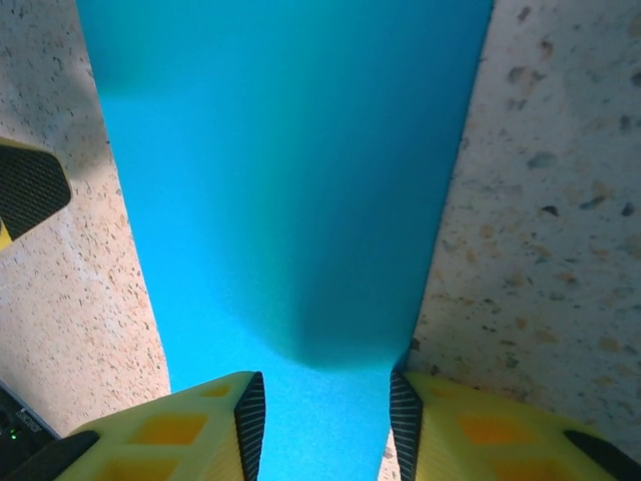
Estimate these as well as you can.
- Checking: how far is the spot at pixel 445,349 from my camera right now? Use cm. Format: JSON
- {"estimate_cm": 8.3}
- Seen from the camera, which is farther off, the spot at pixel 351,290 or the spot at pixel 74,333? Format: JSON
- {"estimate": "spot at pixel 74,333"}
- Guess how far the spot at pixel 375,442 is from the lens. Use cm. Format: JSON
- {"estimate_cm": 10.5}
- Check which of the spot at pixel 428,404 and the spot at pixel 155,106 is farther from the camera. Format: JSON
- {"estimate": "spot at pixel 155,106"}
